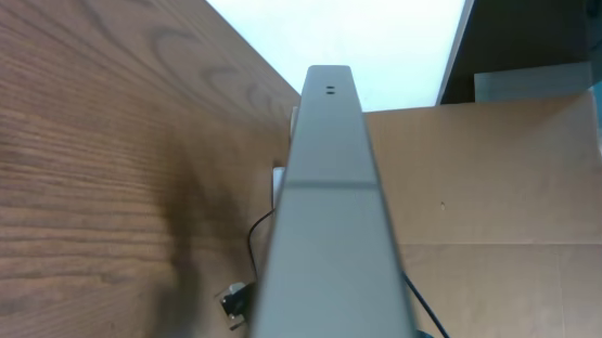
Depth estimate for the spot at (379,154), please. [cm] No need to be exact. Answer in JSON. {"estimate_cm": 108}
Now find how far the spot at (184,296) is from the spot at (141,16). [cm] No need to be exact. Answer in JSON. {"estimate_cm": 31}
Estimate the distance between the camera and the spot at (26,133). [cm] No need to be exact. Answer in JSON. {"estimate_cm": 26}
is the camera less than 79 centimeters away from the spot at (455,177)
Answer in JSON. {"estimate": false}
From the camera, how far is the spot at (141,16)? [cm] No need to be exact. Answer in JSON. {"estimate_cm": 37}
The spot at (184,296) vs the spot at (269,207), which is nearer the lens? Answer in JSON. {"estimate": "spot at (184,296)"}
